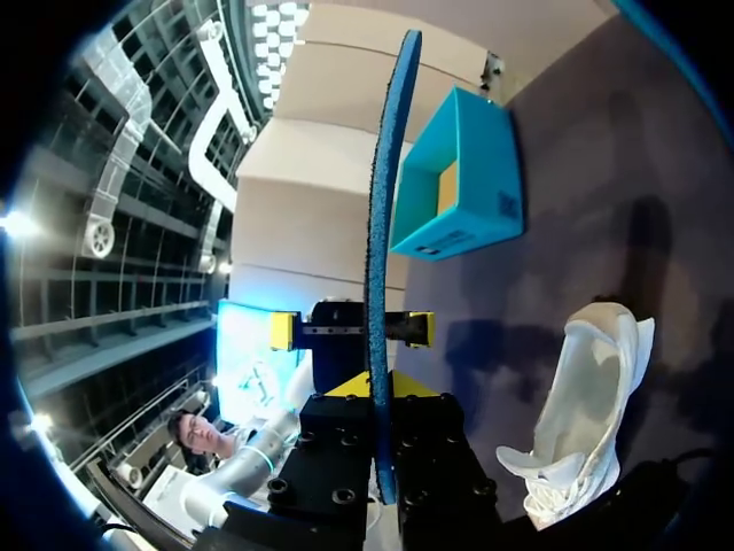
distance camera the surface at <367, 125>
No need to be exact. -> around 1.8 m
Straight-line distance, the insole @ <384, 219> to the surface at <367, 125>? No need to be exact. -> around 2.2 m
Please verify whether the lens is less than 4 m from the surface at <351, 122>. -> yes
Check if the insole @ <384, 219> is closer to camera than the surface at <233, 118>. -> yes
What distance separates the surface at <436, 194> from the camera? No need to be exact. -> around 0.7 m
